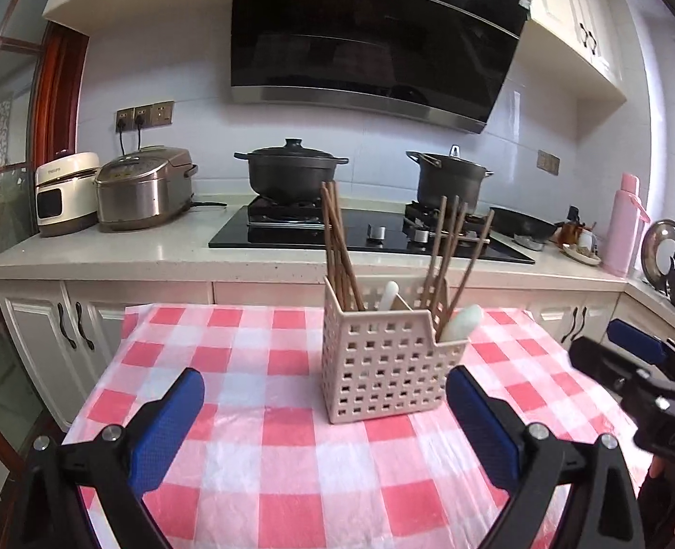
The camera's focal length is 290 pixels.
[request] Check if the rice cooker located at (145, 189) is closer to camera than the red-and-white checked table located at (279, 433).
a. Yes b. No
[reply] b. No
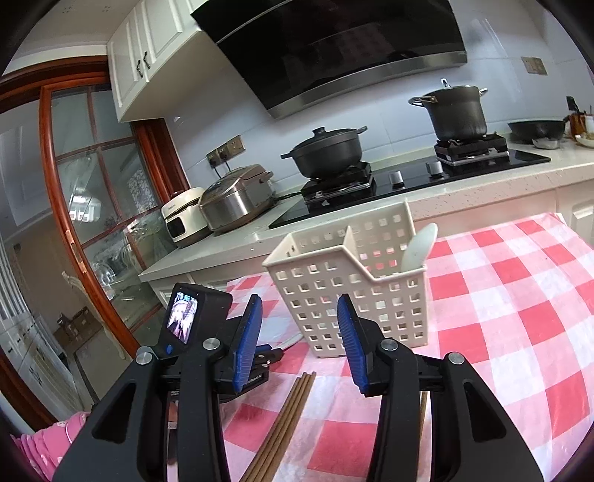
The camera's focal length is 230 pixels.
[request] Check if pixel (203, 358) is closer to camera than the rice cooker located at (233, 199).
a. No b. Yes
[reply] b. Yes
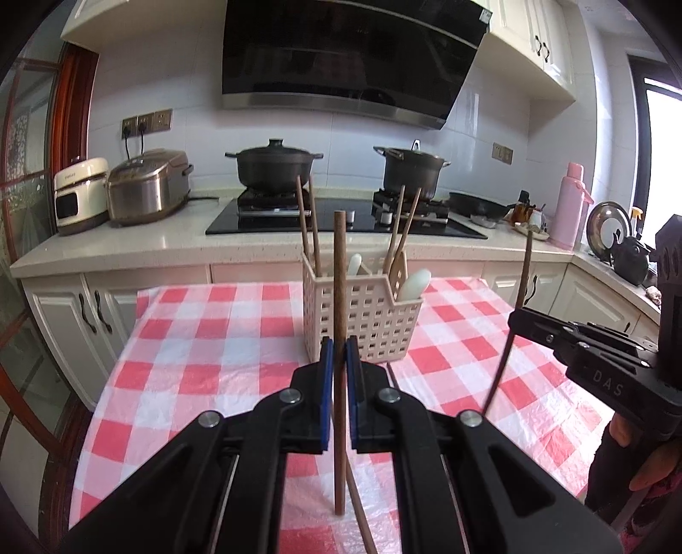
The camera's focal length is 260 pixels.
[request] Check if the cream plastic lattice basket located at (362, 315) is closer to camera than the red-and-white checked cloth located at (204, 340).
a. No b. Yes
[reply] b. Yes
